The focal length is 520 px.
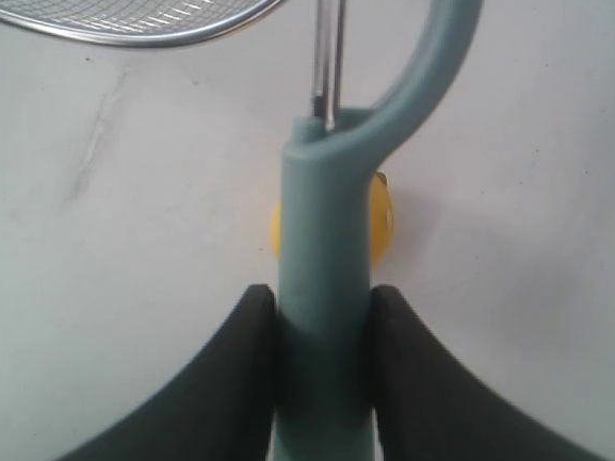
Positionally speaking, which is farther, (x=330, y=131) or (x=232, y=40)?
(x=232, y=40)

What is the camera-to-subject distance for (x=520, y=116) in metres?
0.268

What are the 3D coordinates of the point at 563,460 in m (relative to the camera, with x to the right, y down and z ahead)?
(0.028, 0.025, 0.059)

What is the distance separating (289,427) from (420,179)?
190 millimetres

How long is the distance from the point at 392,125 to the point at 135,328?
0.773ft

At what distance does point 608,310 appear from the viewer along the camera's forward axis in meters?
0.275

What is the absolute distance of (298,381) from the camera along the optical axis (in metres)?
0.109

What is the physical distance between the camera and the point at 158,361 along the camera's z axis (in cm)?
30.2

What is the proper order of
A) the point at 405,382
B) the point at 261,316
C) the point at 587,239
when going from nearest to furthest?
the point at 405,382 < the point at 261,316 < the point at 587,239

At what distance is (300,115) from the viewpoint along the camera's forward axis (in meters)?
0.279

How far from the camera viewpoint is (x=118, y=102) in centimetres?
28.8

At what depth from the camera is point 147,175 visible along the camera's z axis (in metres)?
0.291

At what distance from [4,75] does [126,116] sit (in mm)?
72

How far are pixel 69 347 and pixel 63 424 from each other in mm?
45

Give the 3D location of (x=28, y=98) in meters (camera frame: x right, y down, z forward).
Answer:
(-0.154, -0.073, 0.293)

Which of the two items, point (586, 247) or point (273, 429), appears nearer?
point (273, 429)

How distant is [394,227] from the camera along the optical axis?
0.281 metres

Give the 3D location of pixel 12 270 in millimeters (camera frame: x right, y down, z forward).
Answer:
(-167, 23, 304)

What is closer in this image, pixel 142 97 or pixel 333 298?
pixel 333 298

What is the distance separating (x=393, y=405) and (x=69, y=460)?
0.164 ft

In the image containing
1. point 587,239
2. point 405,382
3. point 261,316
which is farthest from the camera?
point 587,239

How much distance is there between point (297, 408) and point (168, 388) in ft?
0.120

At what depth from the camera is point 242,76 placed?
280 mm
